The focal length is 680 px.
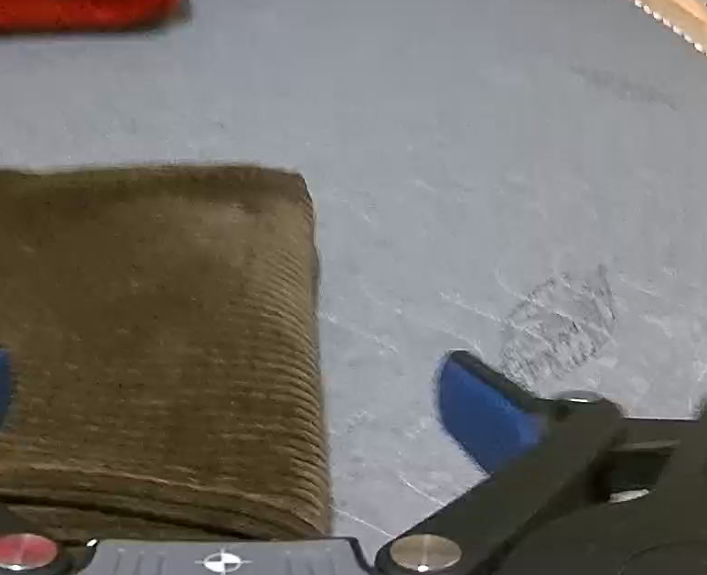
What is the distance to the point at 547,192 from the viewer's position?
2.079ft

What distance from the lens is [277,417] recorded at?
335 mm

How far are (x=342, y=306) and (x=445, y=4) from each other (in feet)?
2.428

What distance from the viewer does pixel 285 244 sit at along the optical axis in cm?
42.7

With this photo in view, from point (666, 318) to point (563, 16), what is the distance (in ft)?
2.441

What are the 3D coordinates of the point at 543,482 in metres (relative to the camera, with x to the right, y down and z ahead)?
(0.023, 0.023, 0.077)

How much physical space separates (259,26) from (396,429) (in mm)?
654

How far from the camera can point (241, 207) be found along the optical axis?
1.422 feet

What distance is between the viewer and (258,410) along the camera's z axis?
0.335 meters

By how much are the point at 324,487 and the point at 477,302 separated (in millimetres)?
229

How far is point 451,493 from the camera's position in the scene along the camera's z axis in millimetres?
378

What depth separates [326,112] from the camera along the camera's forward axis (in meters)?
0.702

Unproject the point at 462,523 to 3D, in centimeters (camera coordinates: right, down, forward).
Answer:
(1.2, 2.6, 7.1)

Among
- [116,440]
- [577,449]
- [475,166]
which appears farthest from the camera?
[475,166]

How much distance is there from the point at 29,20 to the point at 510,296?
700mm

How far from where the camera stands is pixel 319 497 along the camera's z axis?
12.17 inches

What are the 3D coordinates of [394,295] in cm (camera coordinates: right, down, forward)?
(3.0, 0.6, 49.9)

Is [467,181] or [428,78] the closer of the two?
[467,181]

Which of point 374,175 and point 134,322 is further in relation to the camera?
point 374,175

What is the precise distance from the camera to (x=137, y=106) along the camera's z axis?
0.669 metres

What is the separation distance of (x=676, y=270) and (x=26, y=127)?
634 millimetres

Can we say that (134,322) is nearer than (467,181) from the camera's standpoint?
Yes

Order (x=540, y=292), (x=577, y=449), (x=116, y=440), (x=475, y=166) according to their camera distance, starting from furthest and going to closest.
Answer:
(x=475, y=166) > (x=540, y=292) > (x=116, y=440) > (x=577, y=449)
